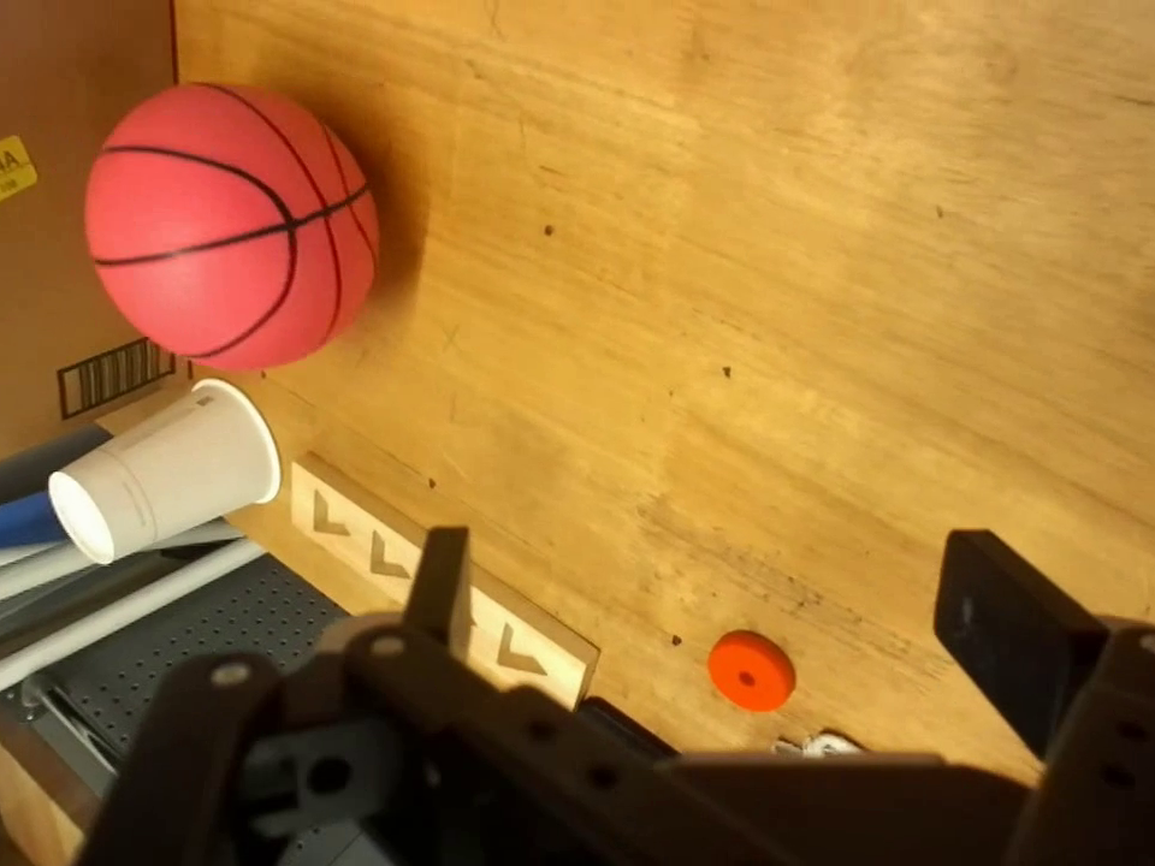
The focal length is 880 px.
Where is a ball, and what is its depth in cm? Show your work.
Location: (230, 212)
Edge pixels: (86, 227), (377, 227)
Apparent size = 377 - 86 = 291 px
Physical size ~ 11.1 cm
Distance from the camera = focal length * physical size / apparent size = 880 * 11.1 / 291 = 33.6 cm
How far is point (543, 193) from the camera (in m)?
0.356
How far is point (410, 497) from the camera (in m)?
0.498
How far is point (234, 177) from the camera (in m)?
0.329
